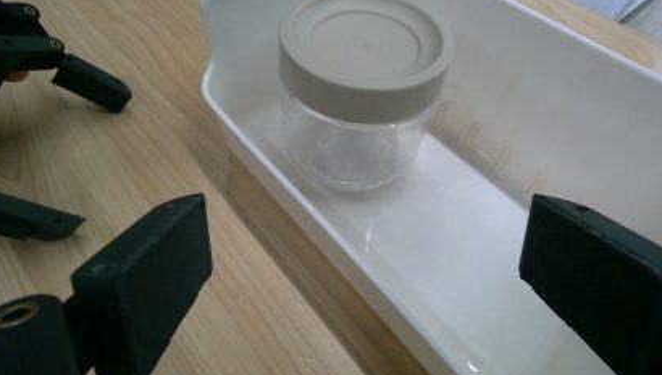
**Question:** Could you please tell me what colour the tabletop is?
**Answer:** The tabletop is a light brown, wood-like colour.

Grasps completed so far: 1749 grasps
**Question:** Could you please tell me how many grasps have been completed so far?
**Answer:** So far, 1749 grasps have been completed.

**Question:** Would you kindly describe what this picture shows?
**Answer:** A clear jar with a pale grey lid stands in a white plastic tray on a wood-grain surface, with black gripper parts visible around the edges.

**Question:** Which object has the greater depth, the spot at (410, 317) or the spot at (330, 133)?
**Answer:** Measured from the camera, the farther of the spot at (410, 317) and the spot at (330, 133) is the spot at (330, 133).

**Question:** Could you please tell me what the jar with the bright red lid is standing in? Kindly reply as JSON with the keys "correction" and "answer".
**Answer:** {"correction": "The jar's lid is pale grey, not bright red.", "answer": "The jar is standing in a white plastic tray."}

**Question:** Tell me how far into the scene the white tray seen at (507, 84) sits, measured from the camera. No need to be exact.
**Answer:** Relative to the camera, the white tray seen at (507, 84) sits at a depth of 20 centimeters.

